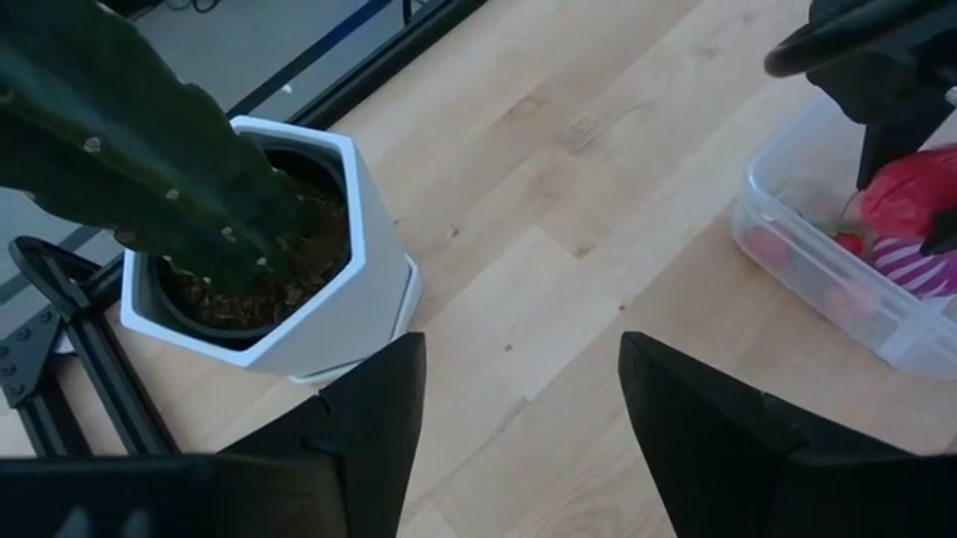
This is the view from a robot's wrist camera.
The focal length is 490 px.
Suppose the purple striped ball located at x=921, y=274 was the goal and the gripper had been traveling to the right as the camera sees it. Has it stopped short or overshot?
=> stopped short
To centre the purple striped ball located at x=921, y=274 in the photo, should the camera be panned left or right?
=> right
